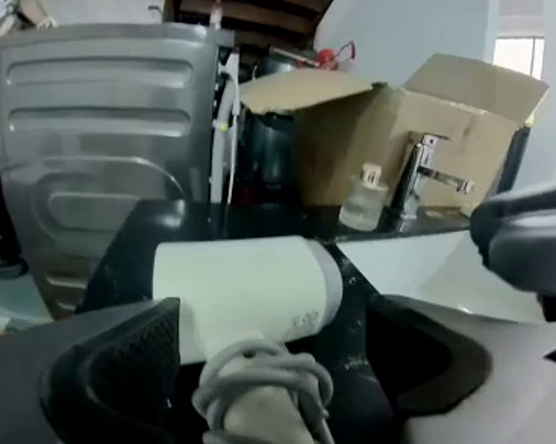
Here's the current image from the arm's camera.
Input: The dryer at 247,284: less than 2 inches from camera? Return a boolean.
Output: False
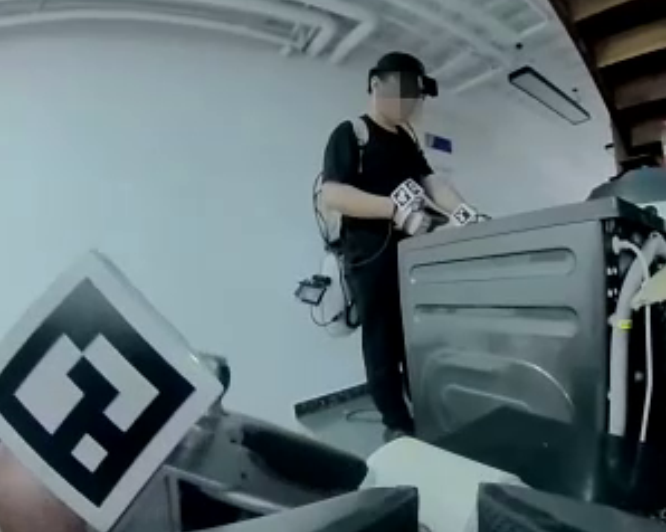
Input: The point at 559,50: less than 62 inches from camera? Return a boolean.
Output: False
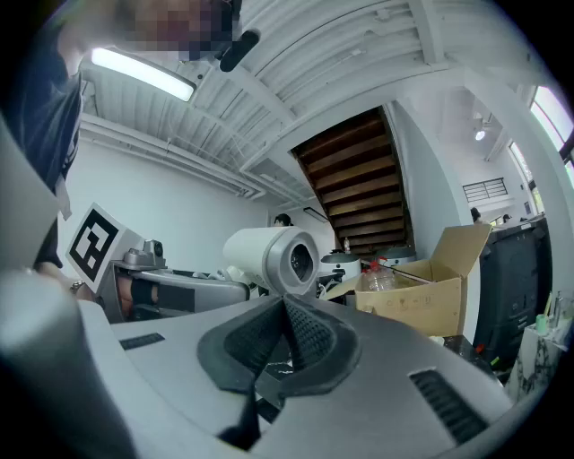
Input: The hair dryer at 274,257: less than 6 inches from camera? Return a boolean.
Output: True
